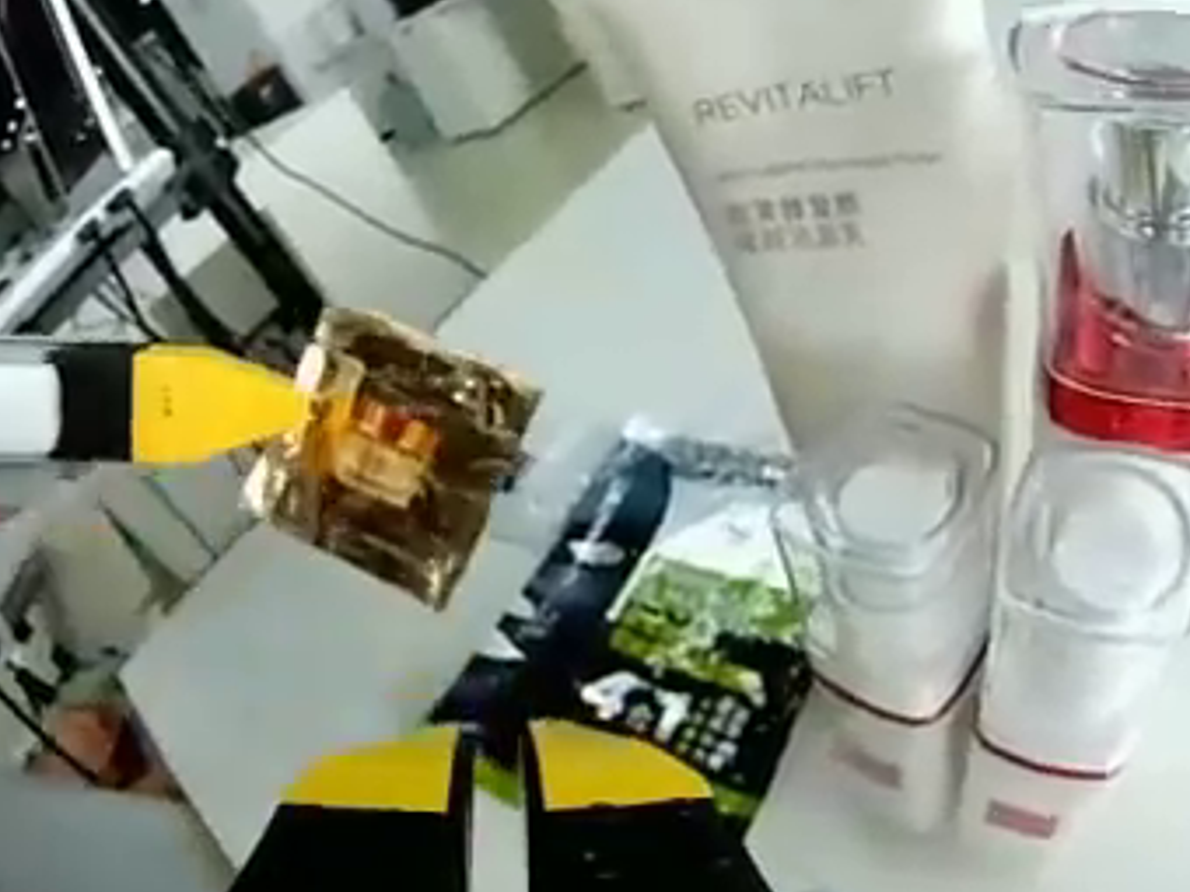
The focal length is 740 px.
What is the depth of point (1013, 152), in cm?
7.5
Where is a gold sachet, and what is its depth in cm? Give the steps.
Pixel: (386, 480)
Endpoints: (338, 558), (443, 348)
Span in the image = √((443 − 338)² + (558 − 348)²) = 235 px
Actual span ≈ 6.1 cm
Distance from the camera = focal length × actual span ÷ span in the image = 740 × 6.1 ÷ 235 = 19.2 cm
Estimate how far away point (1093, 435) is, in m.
0.072
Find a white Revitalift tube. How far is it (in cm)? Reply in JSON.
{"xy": [806, 43], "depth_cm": 8.4}
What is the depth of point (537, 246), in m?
0.495
